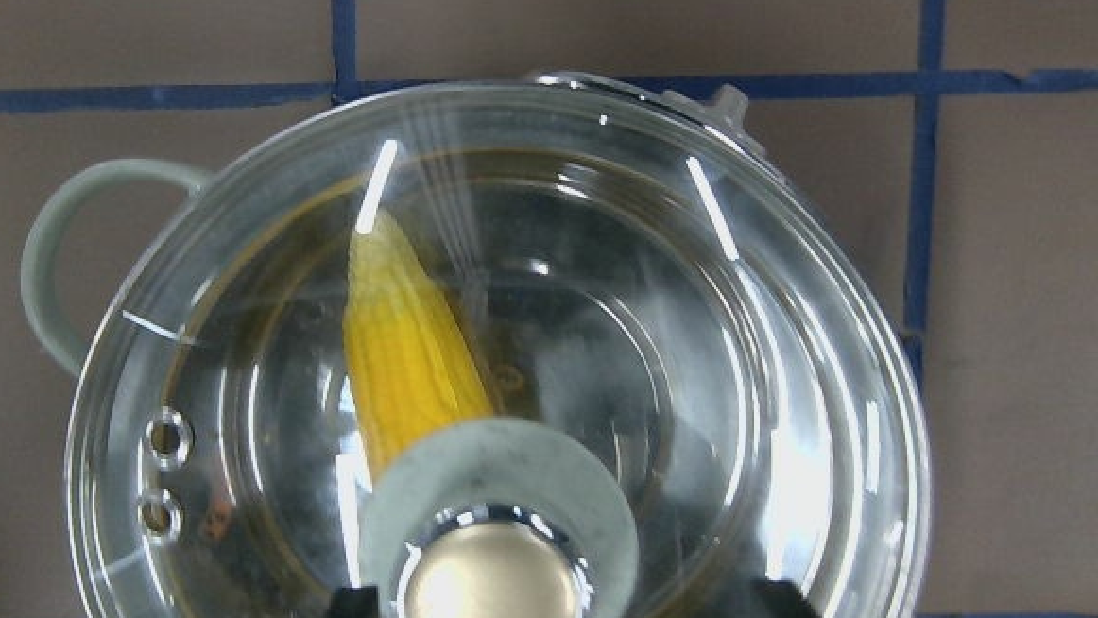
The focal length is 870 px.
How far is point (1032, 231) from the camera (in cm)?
36.7
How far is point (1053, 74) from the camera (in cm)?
35.9
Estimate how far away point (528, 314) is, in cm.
32.1
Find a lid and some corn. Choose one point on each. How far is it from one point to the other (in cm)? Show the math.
Lid: at (541, 310), depth: about 32.0 cm
Corn: at (414, 377), depth: about 29.2 cm
Difference across the image: about 4.9 cm
Depth difference = 32.0 - 29.2 = 2.8 cm
Total distance = sqrt(difference across the image^2 + depth difference^2) = sqrt(4.9^2 + 2.8^2) = 5.6 cm
